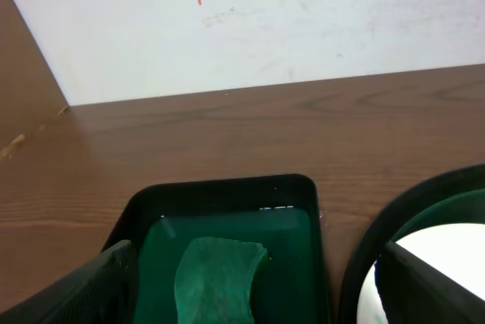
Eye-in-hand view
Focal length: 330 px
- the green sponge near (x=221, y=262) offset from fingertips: left 0.029 metres / down 0.126 metres / forward 0.120 metres
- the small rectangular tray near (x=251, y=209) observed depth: 0.341 metres
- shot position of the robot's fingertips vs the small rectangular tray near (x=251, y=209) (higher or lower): lower
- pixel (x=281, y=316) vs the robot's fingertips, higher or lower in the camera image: lower
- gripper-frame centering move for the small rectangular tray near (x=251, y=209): left 0.006 metres / down 0.139 metres
